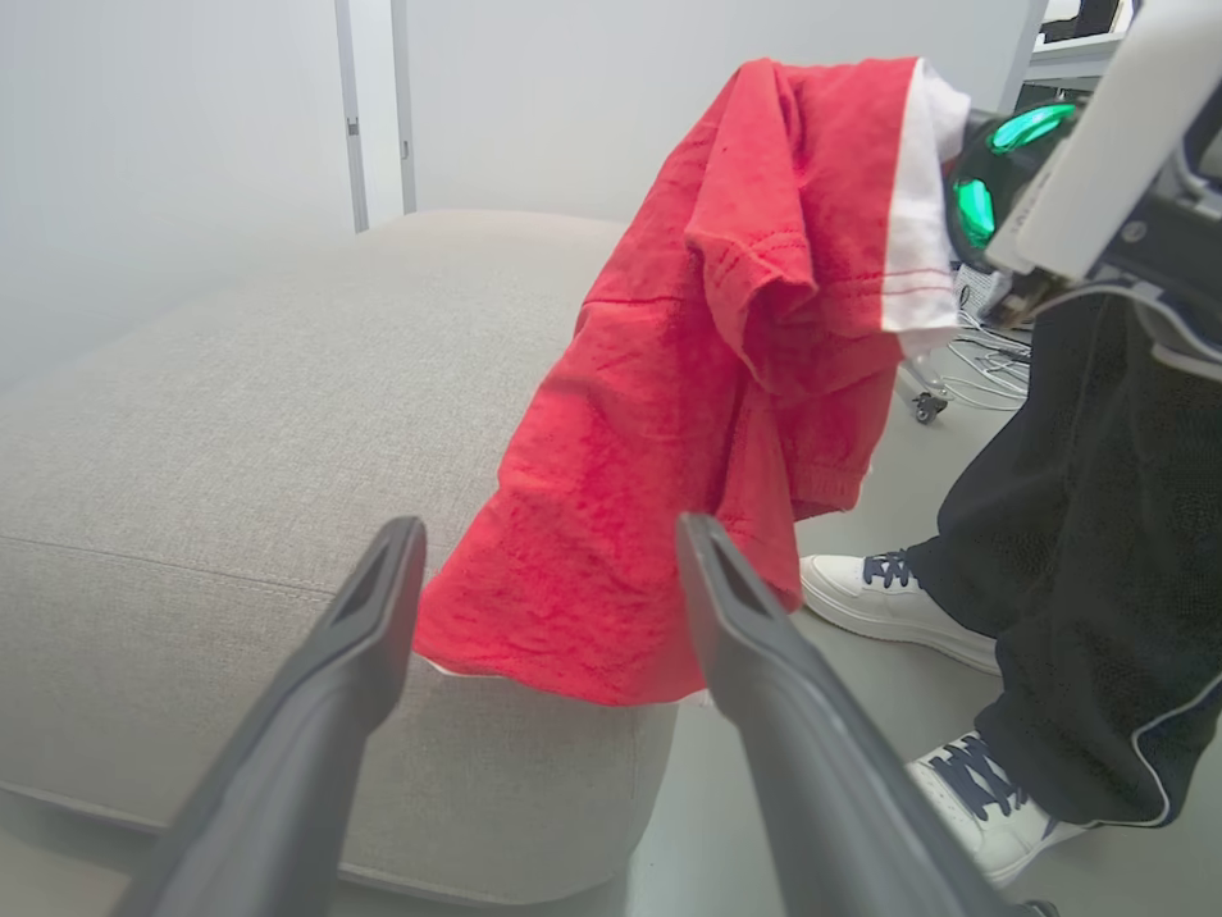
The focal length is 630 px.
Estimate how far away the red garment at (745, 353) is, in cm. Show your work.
Physical size ≈ 23.7 cm
Opposite edges: (559, 693), (908, 59)
Size in the image = √((908 - 559)² + (693 - 59)²) = 724 px
Depth = focal length × physical size / size in the image = 630 × 23.7 / 724 = 20.6 cm
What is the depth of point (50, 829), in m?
0.52
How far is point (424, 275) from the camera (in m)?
0.69
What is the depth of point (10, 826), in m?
0.52
